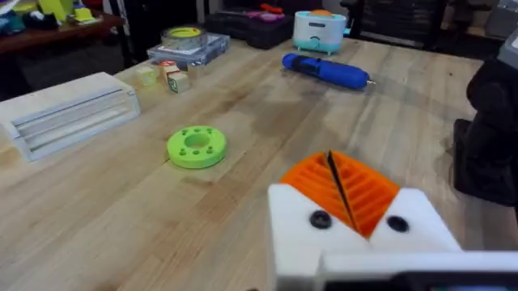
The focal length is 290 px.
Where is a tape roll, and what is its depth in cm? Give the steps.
Position in the image: (184, 37)
Endpoints: (162, 38), (206, 38)
Size in the image = 206 − 162 = 44 px
Actual size ≈ 10.6 cm
Depth = focal length × actual size ÷ size in the image = 290 × 10.6 ÷ 44 = 69.9 cm
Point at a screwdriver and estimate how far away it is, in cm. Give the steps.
Position in the image: (344, 75)
Endpoints: (282, 60), (374, 83)
Size in the image = √((374 − 282)² + (83 − 60)²) = 95 px
Actual size ≈ 21.7 cm
Depth = focal length × actual size ÷ size in the image = 290 × 21.7 ÷ 95 = 66.2 cm
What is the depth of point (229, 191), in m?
0.390
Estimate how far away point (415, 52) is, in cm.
83.5
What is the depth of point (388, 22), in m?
1.691
